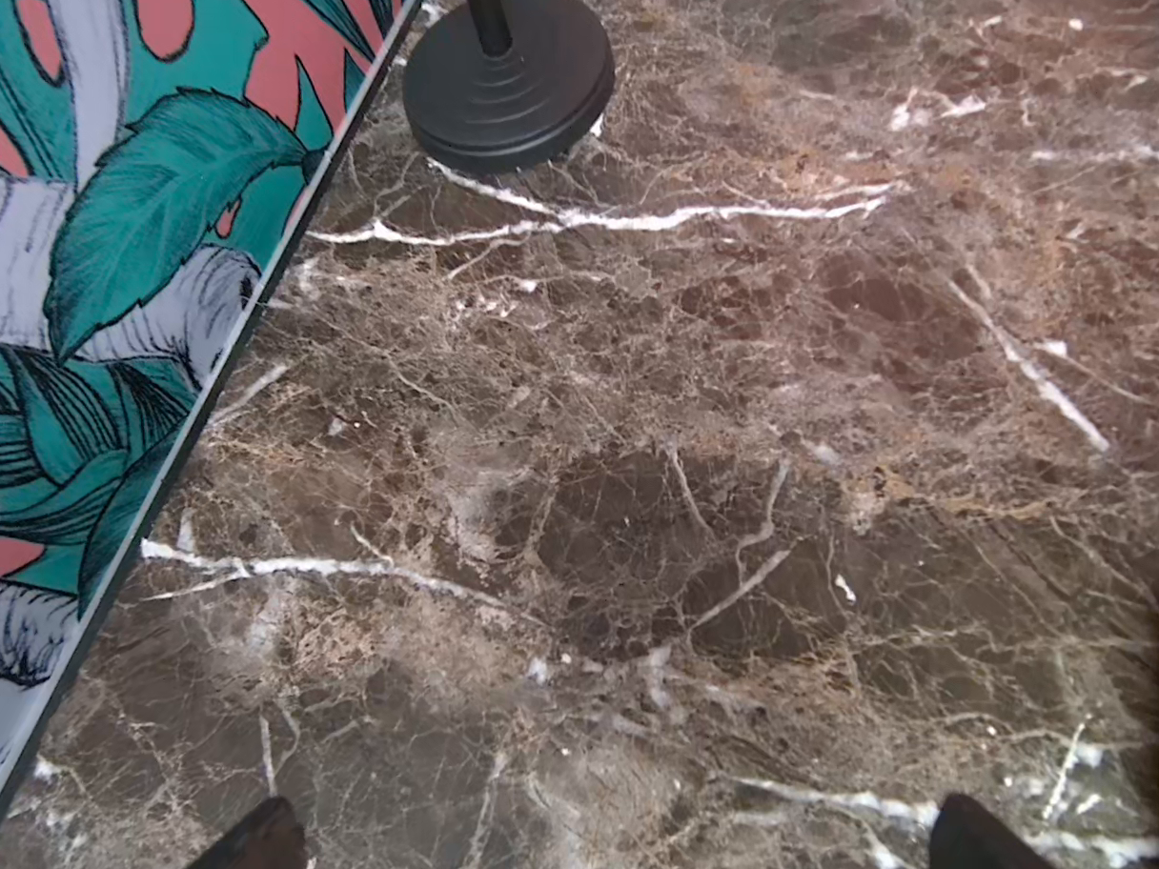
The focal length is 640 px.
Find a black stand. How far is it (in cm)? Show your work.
Pixel: (509, 75)
Edges: (426, 32), (614, 72)
Size in the image = √((614 − 426)² + (72 − 32)²) = 192 px
Actual size ≈ 10.6 cm
Depth = focal length × actual size / size in the image = 640 × 10.6 / 192 = 35.3 cm
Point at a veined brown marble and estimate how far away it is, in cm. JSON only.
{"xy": [732, 473], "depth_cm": 25.4}
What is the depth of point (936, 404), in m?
0.25
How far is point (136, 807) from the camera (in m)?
0.24
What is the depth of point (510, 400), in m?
0.28
